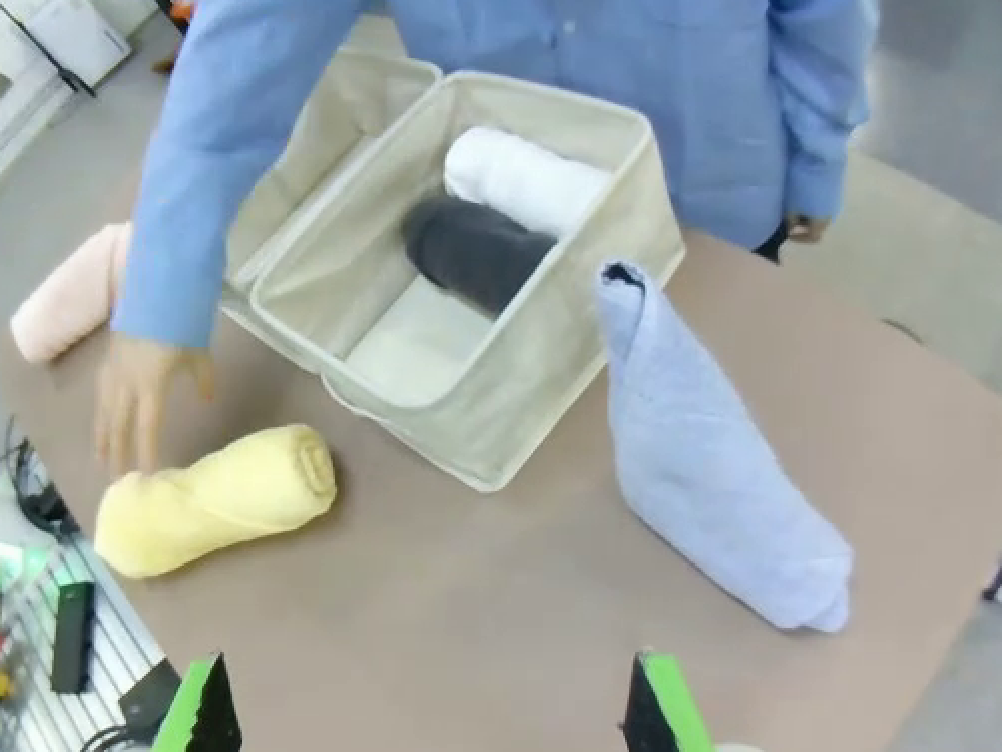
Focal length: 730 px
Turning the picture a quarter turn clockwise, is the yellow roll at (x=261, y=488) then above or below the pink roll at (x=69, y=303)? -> below
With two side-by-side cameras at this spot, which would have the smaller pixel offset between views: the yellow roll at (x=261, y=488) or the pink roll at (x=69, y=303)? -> the pink roll
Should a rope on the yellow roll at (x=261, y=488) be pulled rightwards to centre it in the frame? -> yes
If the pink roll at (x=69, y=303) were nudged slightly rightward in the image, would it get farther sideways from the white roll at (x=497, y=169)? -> no
